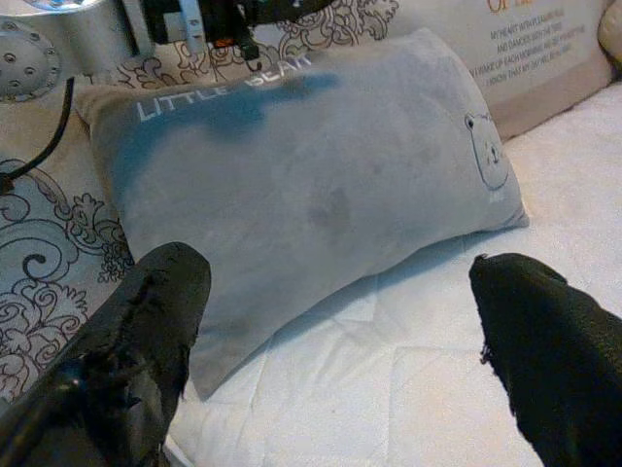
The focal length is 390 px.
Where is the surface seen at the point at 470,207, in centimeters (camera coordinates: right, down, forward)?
(15.7, -2.3, 39.1)

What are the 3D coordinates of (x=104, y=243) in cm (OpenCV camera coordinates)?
(-19.2, 1.2, 37.0)

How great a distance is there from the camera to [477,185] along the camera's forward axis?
0.385m

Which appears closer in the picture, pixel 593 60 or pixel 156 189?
pixel 156 189

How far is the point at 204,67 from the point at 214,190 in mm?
165

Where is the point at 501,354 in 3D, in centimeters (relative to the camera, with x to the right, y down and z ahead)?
(4.2, 2.7, 8.8)

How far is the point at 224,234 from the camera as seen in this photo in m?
0.299

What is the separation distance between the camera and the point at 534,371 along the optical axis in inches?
2.97

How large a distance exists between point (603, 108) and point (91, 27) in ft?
2.806

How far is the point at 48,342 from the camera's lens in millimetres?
331

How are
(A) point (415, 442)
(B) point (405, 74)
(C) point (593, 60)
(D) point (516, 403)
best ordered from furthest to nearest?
(C) point (593, 60) > (B) point (405, 74) > (A) point (415, 442) > (D) point (516, 403)

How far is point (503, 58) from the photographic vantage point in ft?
1.959

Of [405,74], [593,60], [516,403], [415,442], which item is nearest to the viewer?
[516,403]

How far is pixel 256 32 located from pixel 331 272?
25.7 centimetres

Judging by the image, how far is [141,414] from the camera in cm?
6.3

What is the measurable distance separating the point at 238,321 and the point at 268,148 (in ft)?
0.447

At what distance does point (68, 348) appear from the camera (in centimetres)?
6.1

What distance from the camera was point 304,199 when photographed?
31.4 centimetres

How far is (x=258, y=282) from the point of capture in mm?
307

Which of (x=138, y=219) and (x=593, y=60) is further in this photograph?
(x=593, y=60)

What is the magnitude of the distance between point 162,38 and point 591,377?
0.988 feet

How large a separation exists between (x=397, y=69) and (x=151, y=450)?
357 millimetres

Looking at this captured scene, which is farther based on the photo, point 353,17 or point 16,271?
point 353,17
